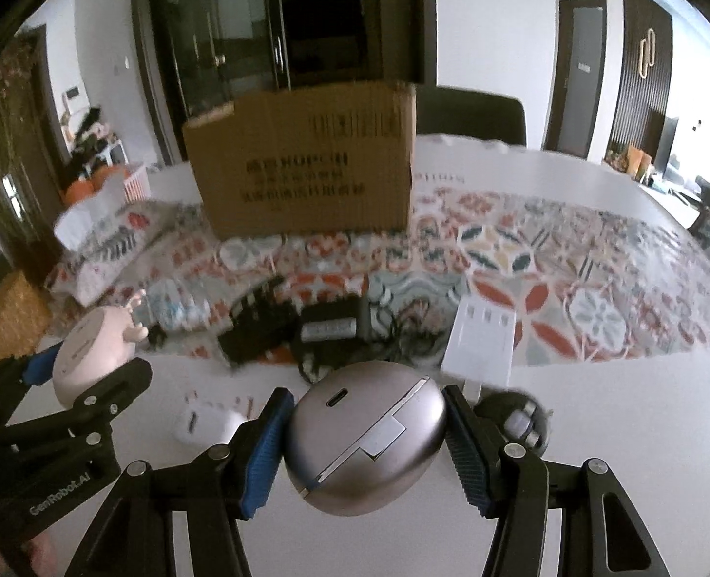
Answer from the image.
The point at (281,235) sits 33 centimeters from the camera.
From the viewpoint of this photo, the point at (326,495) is 7 centimeters away.
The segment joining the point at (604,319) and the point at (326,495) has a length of 29 centimeters.
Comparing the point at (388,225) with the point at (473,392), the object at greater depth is the point at (388,225).
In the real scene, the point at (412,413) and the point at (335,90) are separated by 25 centimeters, point to point.
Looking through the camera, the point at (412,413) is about 9 centimeters away.
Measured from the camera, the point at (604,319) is 22 centimeters away.
